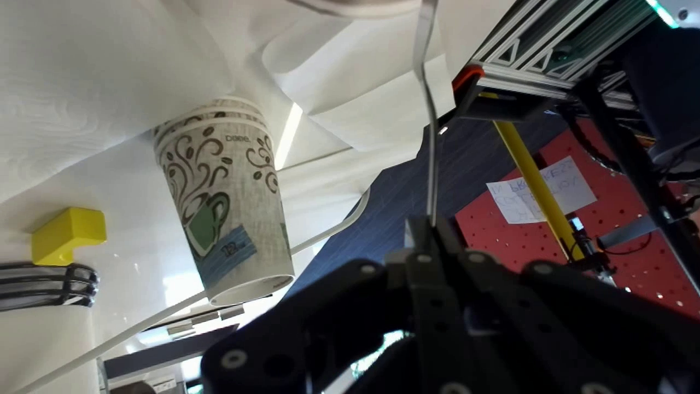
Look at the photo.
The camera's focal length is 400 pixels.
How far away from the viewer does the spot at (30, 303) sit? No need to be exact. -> roughly 43 cm
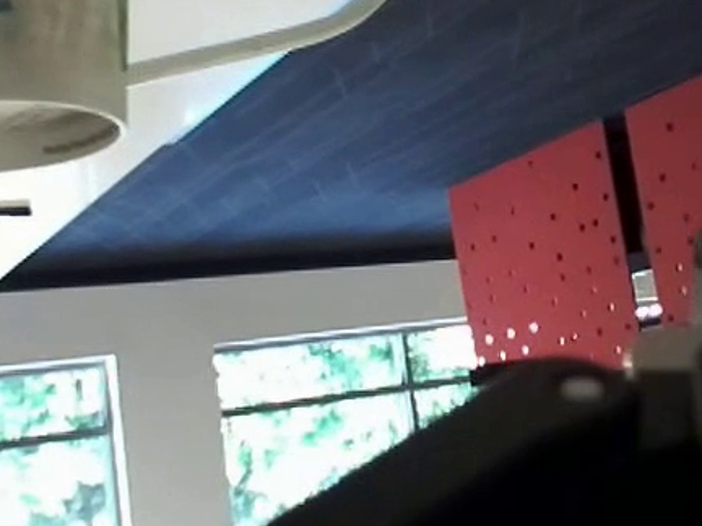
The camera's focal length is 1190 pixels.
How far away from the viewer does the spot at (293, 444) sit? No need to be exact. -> roughly 648 cm
